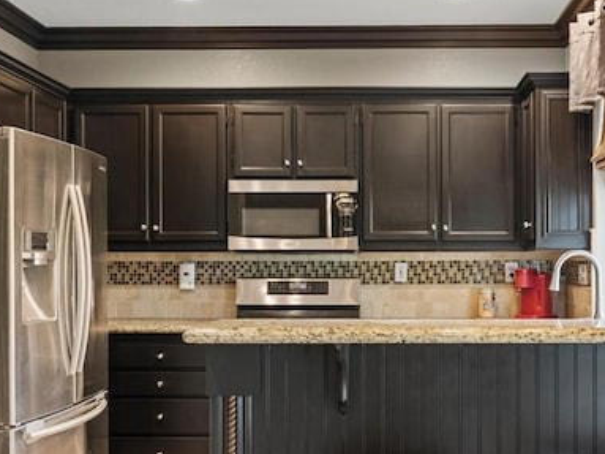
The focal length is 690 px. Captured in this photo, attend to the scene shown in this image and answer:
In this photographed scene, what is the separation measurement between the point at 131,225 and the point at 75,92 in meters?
0.87

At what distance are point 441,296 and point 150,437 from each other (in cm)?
194

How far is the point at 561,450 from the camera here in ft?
5.57

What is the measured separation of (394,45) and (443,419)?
302 centimetres

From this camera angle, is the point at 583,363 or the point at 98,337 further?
the point at 98,337

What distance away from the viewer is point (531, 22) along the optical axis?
4039 millimetres

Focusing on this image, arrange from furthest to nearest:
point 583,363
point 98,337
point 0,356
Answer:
1. point 98,337
2. point 0,356
3. point 583,363

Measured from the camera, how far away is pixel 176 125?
4298 mm

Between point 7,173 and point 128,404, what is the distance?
1791 mm

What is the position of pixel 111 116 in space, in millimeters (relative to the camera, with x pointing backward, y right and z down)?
(-4363, -1139, -661)

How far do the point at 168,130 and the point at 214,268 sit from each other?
2.98 ft

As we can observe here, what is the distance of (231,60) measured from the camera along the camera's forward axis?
4.44m

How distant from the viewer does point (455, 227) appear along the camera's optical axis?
4.04 metres

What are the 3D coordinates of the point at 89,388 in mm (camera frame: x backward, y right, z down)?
(-3175, -947, 725)

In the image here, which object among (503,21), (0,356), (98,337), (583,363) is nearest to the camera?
(583,363)

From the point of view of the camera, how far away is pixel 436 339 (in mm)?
1521

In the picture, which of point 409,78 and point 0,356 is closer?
point 0,356

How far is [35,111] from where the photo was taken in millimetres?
3957

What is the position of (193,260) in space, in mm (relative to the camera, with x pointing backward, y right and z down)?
(-4556, -695, 219)

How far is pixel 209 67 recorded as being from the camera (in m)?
4.45

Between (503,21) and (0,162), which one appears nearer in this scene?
(0,162)

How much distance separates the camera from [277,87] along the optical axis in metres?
4.23

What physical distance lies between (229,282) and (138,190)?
31.6 inches
